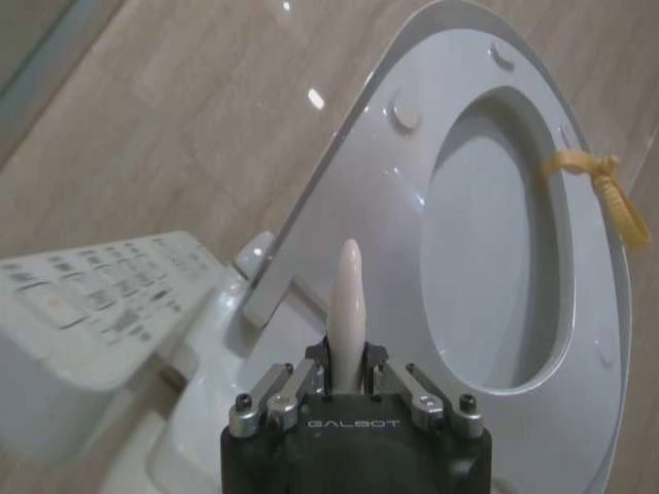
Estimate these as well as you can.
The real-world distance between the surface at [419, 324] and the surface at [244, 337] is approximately 16.2 cm.
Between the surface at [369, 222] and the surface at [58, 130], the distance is 56.6 cm.
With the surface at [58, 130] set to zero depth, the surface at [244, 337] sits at -25.9 cm.
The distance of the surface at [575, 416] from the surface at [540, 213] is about 19.9 cm.
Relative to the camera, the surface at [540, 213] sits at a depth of 45.2 cm.
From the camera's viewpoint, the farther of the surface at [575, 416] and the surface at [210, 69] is the surface at [210, 69].
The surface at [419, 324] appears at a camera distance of 31.4 cm.
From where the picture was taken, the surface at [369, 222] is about 30.6 cm away.
